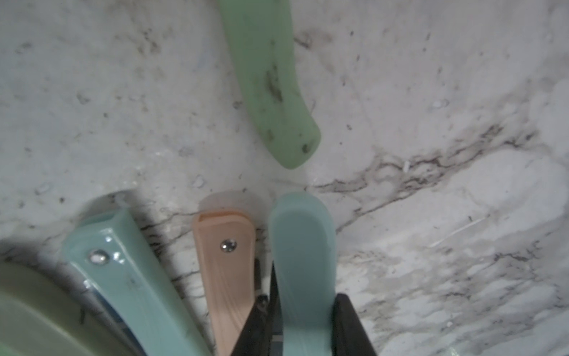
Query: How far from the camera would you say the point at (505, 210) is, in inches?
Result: 4.7 in
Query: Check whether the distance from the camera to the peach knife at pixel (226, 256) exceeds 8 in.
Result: No
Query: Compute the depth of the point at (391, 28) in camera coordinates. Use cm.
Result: 7.7 cm
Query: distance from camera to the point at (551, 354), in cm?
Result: 19.3 cm
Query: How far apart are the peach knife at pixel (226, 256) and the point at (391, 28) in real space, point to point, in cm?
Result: 9.4 cm
